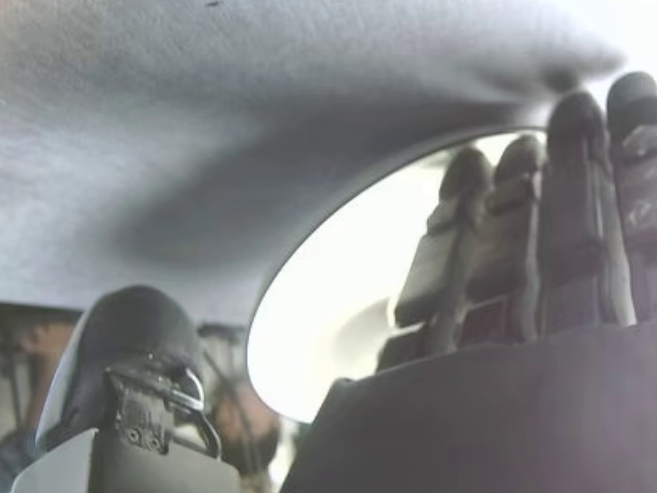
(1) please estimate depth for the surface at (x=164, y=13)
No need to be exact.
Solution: It's 117 millimetres away.
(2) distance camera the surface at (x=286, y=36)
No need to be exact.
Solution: Roughly 127 millimetres.
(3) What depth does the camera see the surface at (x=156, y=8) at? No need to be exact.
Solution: I'd estimate 116 millimetres.
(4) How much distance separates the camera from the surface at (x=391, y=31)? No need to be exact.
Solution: Approximately 128 millimetres.
